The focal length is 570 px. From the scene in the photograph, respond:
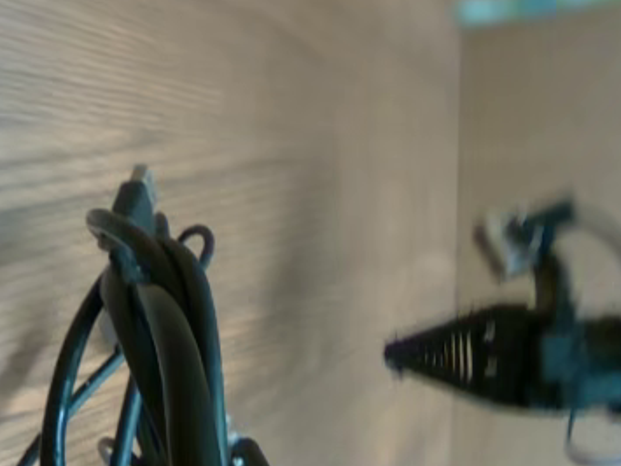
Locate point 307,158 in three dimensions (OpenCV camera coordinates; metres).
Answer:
(-0.005, -0.063, 0.495)

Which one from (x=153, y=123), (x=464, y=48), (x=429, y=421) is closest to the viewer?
(x=153, y=123)

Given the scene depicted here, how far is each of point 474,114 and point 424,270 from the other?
0.316m

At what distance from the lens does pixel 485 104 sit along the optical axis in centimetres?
99.1

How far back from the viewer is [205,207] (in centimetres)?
36.4

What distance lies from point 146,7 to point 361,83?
1.063ft

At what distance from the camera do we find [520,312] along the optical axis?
1.144ft

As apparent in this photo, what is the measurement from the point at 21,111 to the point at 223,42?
0.173 metres

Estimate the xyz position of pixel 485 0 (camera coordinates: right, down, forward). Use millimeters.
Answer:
(267, -361, 956)

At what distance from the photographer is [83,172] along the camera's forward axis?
0.272 meters

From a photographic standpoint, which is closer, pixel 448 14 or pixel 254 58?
pixel 254 58

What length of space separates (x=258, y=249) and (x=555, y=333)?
200 millimetres

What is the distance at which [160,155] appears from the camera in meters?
0.324

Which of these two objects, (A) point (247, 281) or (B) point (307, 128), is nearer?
(A) point (247, 281)

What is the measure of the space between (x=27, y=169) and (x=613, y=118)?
2.925 feet

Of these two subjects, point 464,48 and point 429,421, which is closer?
point 429,421

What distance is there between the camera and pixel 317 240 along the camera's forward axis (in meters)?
0.517

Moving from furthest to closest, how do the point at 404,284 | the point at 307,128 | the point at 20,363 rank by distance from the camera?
1. the point at 404,284
2. the point at 307,128
3. the point at 20,363

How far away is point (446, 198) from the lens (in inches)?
37.28

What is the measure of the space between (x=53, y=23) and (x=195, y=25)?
11.3cm

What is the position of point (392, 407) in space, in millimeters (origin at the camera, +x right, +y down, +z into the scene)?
(101, 220, 730)

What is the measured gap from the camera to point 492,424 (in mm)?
1011

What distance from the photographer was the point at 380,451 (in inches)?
27.27
